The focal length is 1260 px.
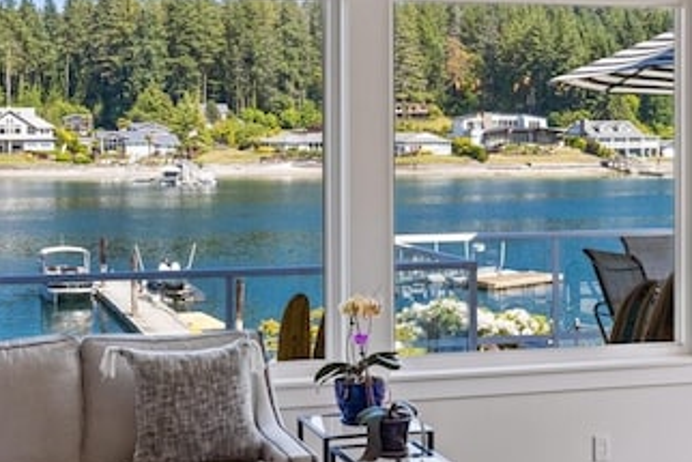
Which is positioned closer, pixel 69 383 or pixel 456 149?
pixel 69 383

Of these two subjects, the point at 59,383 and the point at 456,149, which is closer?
the point at 59,383

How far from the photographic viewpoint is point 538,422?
16.7 ft

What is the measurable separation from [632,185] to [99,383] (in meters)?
2.43

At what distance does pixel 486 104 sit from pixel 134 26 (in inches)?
57.8

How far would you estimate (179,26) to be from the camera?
4.69 metres

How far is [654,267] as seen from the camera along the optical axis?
5401mm

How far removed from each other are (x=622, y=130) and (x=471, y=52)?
75 cm

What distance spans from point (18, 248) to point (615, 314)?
2472mm

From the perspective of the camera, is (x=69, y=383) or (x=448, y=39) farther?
(x=448, y=39)

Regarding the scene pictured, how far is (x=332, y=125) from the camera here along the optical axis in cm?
486

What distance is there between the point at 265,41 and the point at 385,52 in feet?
1.53

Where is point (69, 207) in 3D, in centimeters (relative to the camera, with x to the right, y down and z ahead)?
(-102, -9, 462)

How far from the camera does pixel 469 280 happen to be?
5.12m

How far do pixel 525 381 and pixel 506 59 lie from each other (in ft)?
4.23

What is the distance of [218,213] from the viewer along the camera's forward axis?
4.79 m

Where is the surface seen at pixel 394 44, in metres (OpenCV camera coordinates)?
(0.19, -0.73, 4.92)

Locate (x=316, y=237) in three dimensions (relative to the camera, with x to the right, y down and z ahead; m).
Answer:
(-0.11, 0.02, 4.90)

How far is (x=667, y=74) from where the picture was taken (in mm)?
5334

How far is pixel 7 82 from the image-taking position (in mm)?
4493

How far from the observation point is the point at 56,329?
15.3 feet
